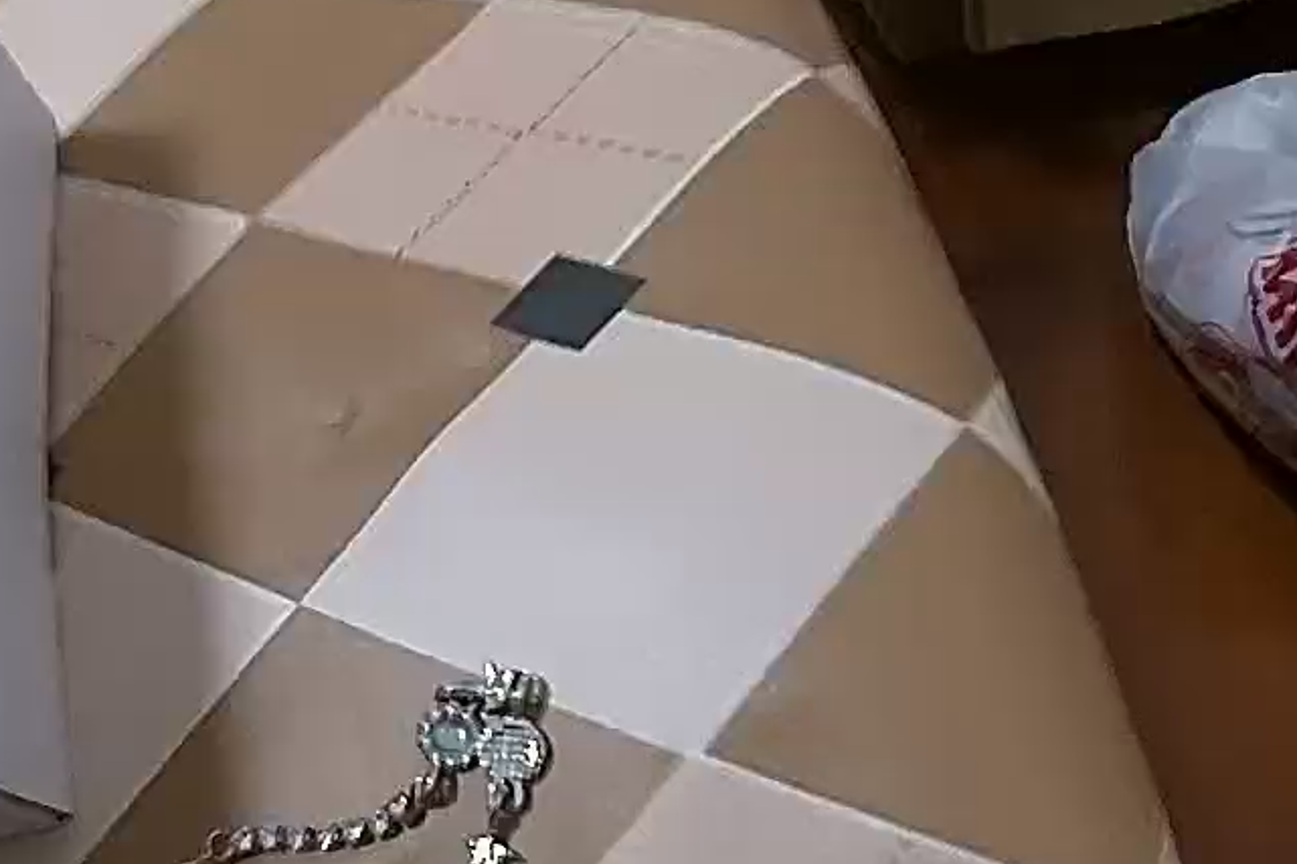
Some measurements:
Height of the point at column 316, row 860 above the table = 0.0 cm
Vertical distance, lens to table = 13.3 cm
